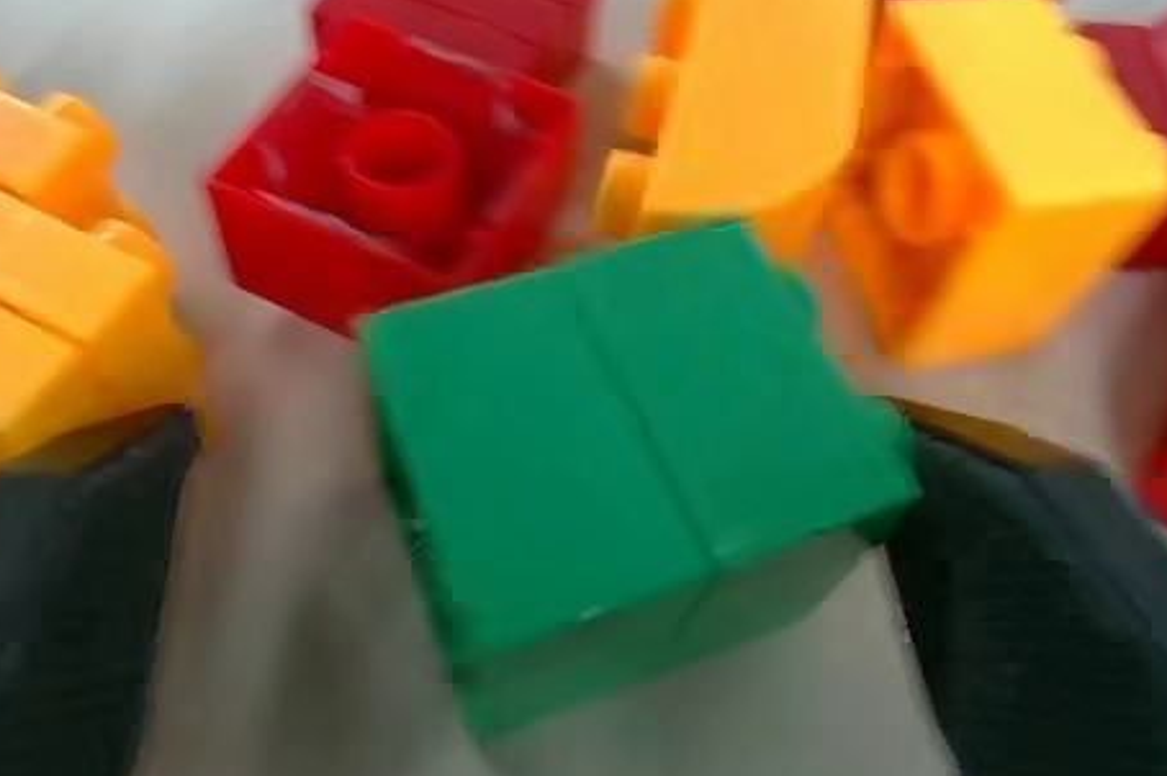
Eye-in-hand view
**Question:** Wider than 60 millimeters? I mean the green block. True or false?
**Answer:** false

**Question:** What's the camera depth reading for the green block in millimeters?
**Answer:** roughly 79 millimeters

